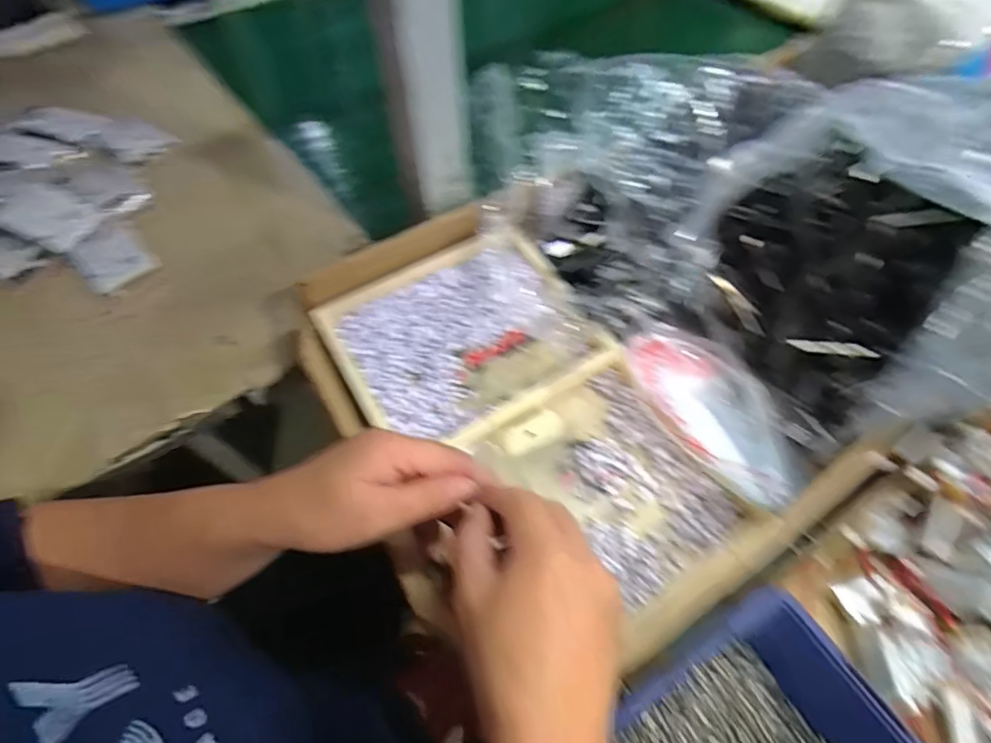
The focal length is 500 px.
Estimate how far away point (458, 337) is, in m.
0.392
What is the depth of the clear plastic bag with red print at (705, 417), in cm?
35.4
